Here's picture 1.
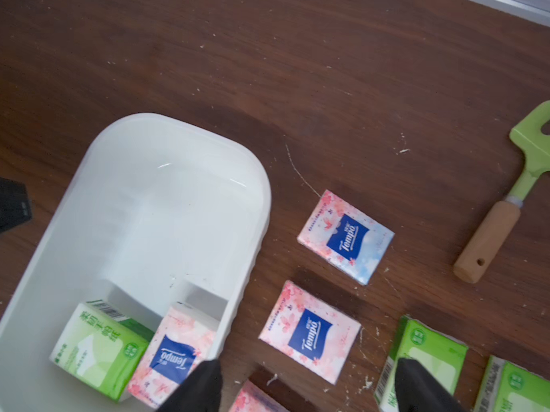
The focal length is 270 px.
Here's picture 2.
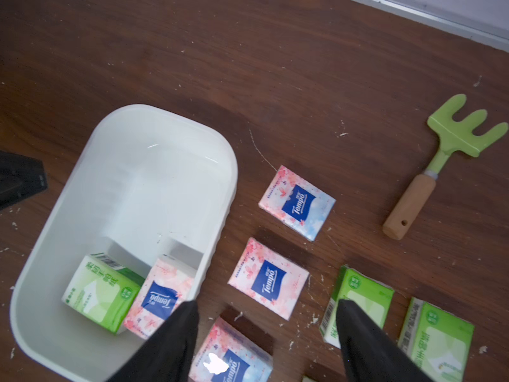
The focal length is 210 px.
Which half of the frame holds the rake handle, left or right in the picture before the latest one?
right
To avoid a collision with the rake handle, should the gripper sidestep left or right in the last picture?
left
